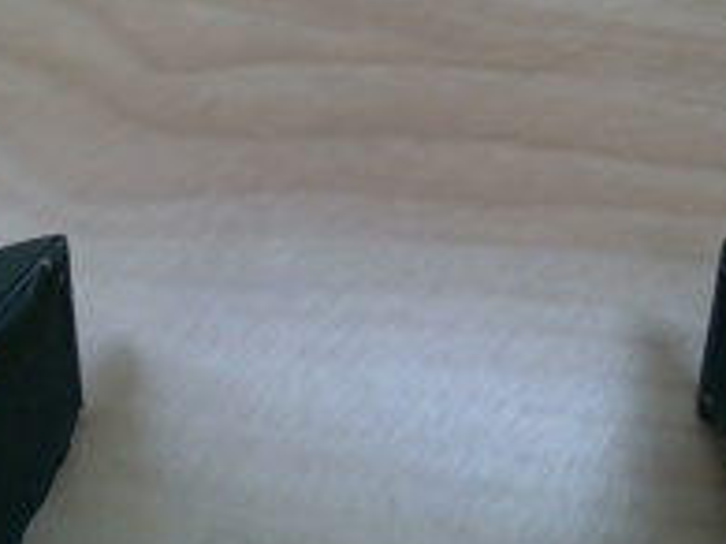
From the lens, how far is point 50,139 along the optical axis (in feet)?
0.39

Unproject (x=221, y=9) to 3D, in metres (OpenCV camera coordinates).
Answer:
(-0.023, -0.043, 0.129)

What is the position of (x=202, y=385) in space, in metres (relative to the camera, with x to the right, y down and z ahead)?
(-0.021, 0.015, 0.106)

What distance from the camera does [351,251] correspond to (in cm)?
11.4

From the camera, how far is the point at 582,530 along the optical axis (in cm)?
10.1

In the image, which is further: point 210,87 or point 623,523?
point 210,87

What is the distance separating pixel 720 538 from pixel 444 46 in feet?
0.26

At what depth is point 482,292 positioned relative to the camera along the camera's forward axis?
0.367ft

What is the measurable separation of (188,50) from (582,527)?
0.09 meters

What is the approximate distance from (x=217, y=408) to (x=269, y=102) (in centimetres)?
4.7

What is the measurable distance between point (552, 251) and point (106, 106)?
7.0cm

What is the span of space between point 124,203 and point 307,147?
0.03 metres

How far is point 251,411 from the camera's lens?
0.344 ft

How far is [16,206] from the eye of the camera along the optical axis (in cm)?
11.5

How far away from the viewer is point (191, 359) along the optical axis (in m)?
0.11

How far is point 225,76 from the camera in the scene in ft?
0.41

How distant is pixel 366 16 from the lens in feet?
0.42

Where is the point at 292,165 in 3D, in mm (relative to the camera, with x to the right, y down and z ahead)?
(-11, -16, 119)

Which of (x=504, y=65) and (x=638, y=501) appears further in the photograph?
(x=504, y=65)

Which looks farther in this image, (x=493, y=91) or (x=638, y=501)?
(x=493, y=91)
